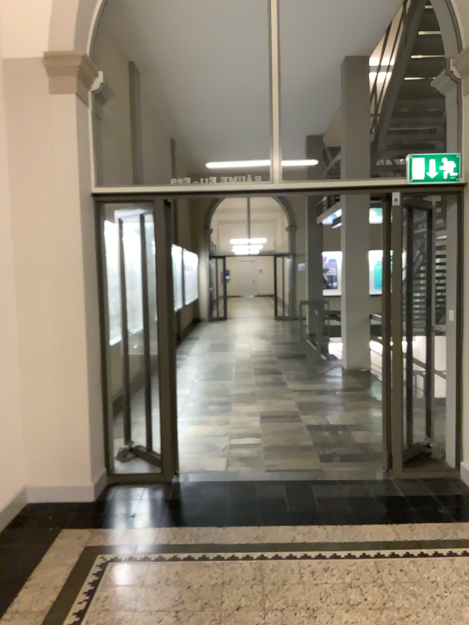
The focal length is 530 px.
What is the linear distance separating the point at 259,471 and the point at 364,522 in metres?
1.05

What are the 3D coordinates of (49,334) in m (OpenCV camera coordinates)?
(-1.24, 0.19, 3.55)

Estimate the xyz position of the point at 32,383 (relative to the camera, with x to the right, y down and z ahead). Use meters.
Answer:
(-1.37, 0.53, 3.56)

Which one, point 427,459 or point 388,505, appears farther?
point 427,459

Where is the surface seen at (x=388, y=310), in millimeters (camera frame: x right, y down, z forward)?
(1148, 33, 3898)

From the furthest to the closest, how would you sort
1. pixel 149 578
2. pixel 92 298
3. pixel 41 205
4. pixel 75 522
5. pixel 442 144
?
1. pixel 442 144
2. pixel 92 298
3. pixel 41 205
4. pixel 75 522
5. pixel 149 578

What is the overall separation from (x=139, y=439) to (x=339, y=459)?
1.72 meters

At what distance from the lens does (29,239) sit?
11.5 ft

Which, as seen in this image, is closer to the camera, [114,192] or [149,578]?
[149,578]

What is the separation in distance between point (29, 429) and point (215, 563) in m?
1.59

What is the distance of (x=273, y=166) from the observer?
3822 mm

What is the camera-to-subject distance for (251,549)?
2932mm

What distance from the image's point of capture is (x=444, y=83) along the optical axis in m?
3.89

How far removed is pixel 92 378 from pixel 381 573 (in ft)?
7.20

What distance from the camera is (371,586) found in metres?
2.58

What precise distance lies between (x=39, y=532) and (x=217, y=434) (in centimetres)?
205

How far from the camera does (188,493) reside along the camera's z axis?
3662 mm

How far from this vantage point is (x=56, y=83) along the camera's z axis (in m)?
3.45

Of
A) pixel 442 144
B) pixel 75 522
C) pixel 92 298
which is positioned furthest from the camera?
pixel 442 144

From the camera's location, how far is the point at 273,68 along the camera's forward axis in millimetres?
3717

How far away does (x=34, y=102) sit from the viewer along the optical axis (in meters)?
3.44

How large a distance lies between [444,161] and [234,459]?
2785 mm
